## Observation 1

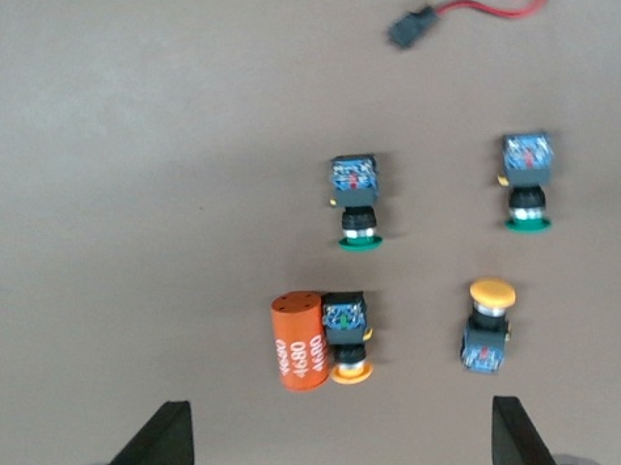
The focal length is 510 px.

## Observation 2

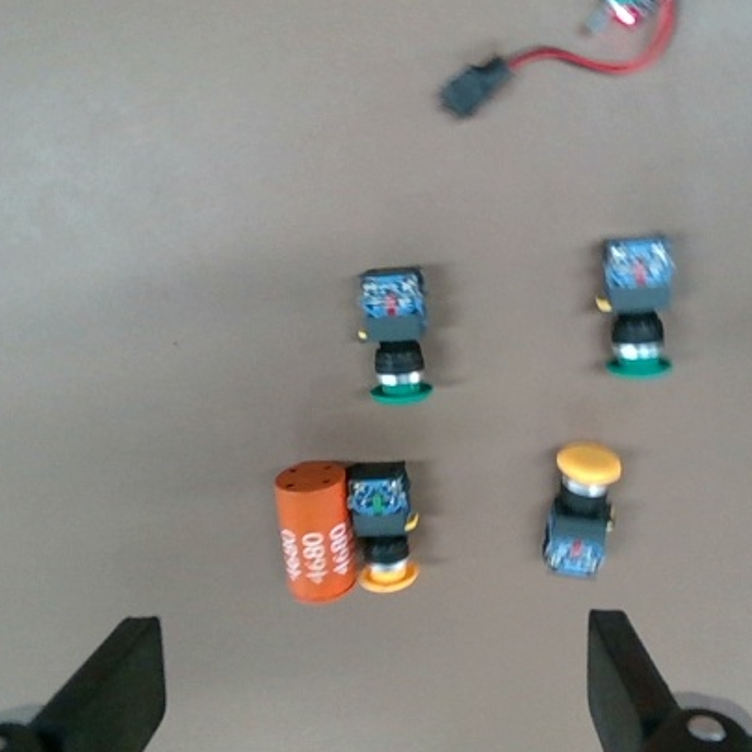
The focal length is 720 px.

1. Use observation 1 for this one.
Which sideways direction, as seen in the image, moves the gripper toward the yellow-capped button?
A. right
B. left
A.
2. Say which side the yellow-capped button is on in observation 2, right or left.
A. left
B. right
B.
